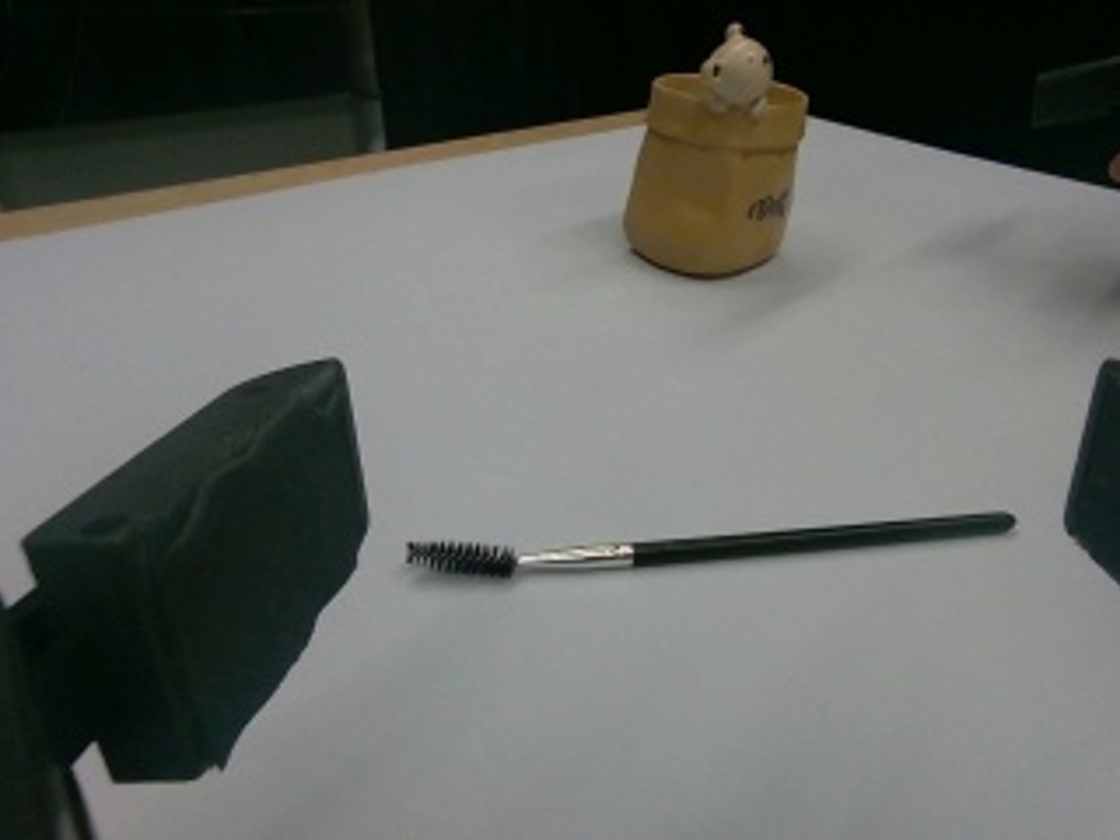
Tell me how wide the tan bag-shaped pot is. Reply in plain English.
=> 7.5 cm
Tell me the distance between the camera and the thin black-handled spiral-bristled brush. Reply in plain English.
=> I'd estimate 19.1 cm.
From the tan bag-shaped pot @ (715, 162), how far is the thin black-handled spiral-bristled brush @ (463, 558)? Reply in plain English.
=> Estimated: 21.8 cm.
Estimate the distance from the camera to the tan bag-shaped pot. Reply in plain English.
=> Estimated at 33.4 cm.
